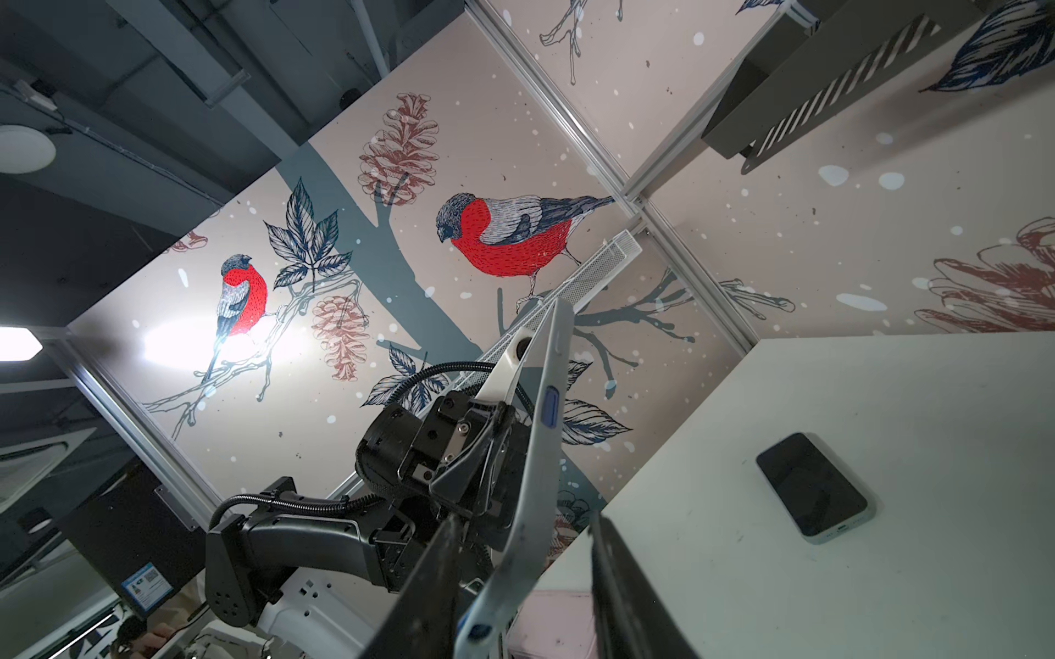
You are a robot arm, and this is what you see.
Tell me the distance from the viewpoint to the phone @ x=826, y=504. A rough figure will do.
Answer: ~41 cm
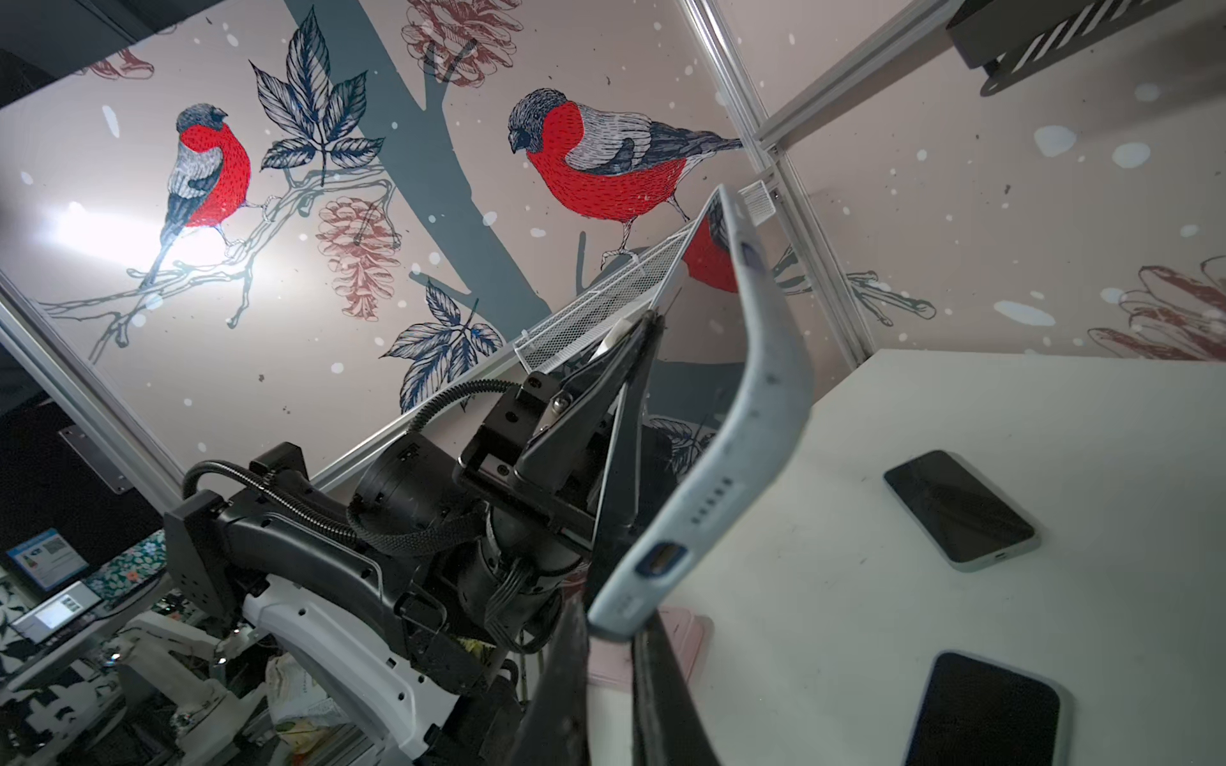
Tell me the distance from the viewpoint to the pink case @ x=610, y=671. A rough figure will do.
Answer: ~49 cm
